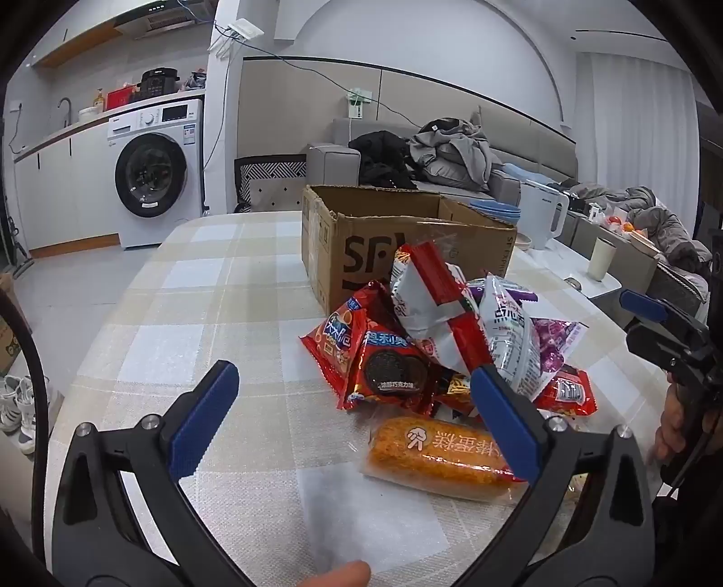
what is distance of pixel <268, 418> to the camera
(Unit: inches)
Around 7.4 inches
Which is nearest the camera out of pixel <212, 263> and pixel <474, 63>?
Pixel <212, 263>
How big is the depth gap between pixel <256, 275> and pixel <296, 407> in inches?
Around 6.9 inches
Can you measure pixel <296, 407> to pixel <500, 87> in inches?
Around 135.7 inches
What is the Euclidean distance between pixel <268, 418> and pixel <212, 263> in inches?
Around 11.5 inches
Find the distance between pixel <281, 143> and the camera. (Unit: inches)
Around 77.9 inches
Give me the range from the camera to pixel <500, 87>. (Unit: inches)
Around 86.5 inches
